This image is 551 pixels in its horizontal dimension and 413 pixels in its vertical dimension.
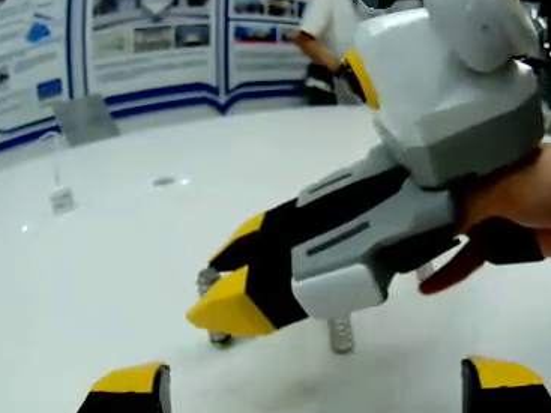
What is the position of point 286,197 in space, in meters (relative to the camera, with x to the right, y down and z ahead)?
(0.014, -0.012, 0.425)

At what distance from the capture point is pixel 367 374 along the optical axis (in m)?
0.170

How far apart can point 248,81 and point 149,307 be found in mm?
2358

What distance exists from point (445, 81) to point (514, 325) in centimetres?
20.9

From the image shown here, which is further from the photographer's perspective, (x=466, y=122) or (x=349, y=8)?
(x=349, y=8)

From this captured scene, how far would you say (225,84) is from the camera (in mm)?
2255

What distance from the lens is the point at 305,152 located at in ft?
2.086

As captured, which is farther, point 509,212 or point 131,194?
point 131,194

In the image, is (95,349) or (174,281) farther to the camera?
(174,281)

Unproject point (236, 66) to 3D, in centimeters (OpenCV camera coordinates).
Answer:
(-31.3, -105.4, 224.2)

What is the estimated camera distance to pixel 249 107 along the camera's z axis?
96.11 inches

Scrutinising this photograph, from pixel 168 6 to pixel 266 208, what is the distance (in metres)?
2.073

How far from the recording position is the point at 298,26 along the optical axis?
7.755ft

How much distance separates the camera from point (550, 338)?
0.160 metres

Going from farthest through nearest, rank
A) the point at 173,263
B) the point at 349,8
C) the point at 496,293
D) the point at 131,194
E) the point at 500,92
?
the point at 349,8, the point at 131,194, the point at 173,263, the point at 496,293, the point at 500,92

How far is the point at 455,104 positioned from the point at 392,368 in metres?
0.161

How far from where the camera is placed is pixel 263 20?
218.8cm

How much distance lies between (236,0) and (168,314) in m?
2.413

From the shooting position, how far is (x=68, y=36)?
1486mm

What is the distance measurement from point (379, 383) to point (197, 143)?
2.272 feet

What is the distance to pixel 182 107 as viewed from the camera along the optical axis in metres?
2.148

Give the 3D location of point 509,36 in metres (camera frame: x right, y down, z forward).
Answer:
(0.071, -0.054, 0.068)

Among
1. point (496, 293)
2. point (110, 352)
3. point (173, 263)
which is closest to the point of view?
point (110, 352)
